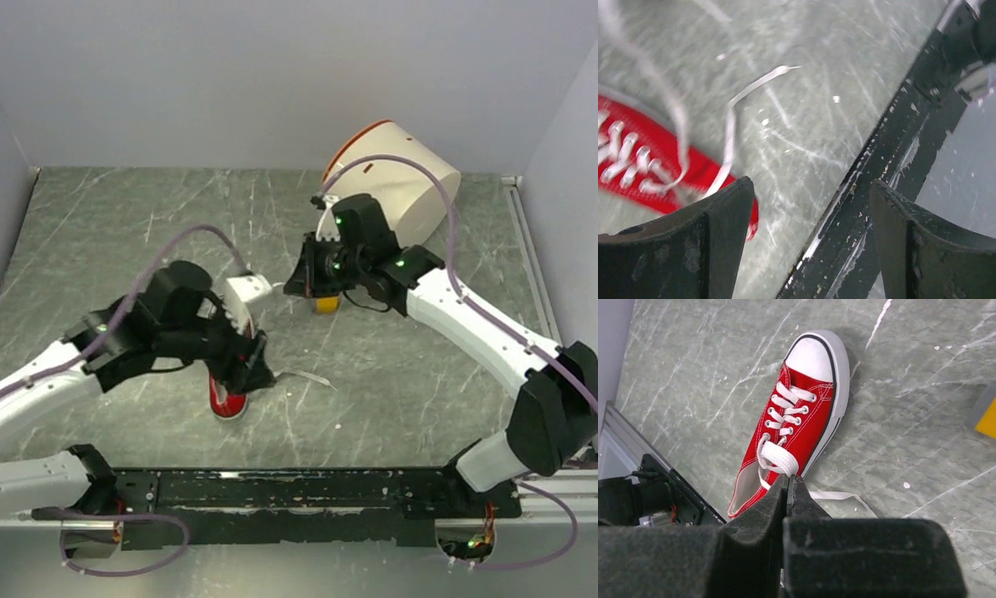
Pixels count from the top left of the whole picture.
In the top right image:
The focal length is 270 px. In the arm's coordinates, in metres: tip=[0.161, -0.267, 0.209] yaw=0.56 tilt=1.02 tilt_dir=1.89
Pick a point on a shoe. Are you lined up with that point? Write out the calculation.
Shoe: at (615, 156)
Where the gripper would land if lowered straight down: (759, 177)
Gap right in the image: about -0.140 m
Gap up in the image: about 0.018 m
Image right, in the arm's axes = (cos(yaw), sin(yaw)) = (cos(0.56), sin(0.56)) = (0.847, 0.531)
Image up, in the arm's axes = (-sin(yaw), cos(yaw)) = (-0.531, 0.847)
Move = gap right * image right + gap up * image up = -0.140 * (0.847, 0.531) + 0.018 * (-0.531, 0.847) = (-0.128, -0.059) m
Goal = tip + move = (0.161, -0.267) + (-0.128, -0.059) = (0.033, -0.326) m
Distance to move = sqrt((-0.128)^2 + (-0.059)^2) = 0.141 m
Lined up (within 0.02 m)? 0.141 >= 0.02, so no
